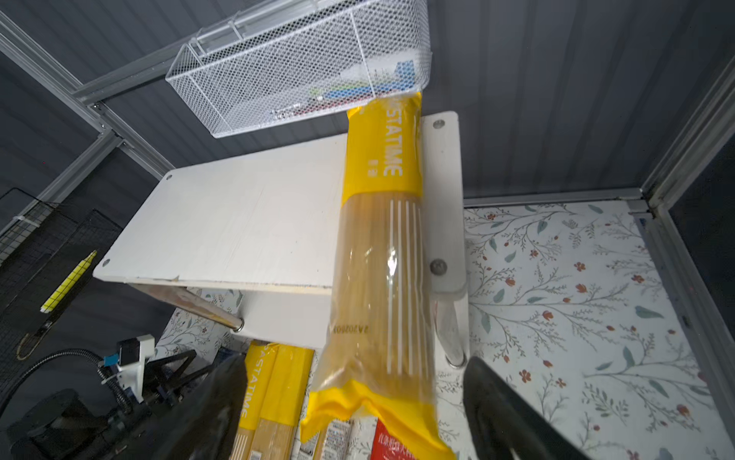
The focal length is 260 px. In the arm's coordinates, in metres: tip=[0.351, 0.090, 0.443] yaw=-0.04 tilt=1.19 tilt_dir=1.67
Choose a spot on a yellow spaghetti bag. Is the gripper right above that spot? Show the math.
Yellow spaghetti bag: pixel (373, 374)
Going straight down, the gripper lands at: (388, 394)
Error right in the picture: about -0.007 m
Error up in the picture: about 0.009 m
Picture right, in the arm's axes = (cos(yaw), sin(yaw)) = (cos(-0.04), sin(-0.04)) = (0.999, -0.040)
Picture up, in the arm's axes = (-sin(yaw), cos(yaw)) = (0.040, 0.999)
Move = error right * picture right + error up * picture up = -0.007 * (0.999, -0.040) + 0.009 * (0.040, 0.999) = (-0.007, 0.009) m
Goal = tip + move = (0.351, 0.090) + (-0.007, 0.009) = (0.344, 0.099) m
Length of the move = sqrt((-0.007)^2 + 0.009^2) = 0.011 m
Lined up (within 0.02 m)? 0.011 < 0.02, so yes
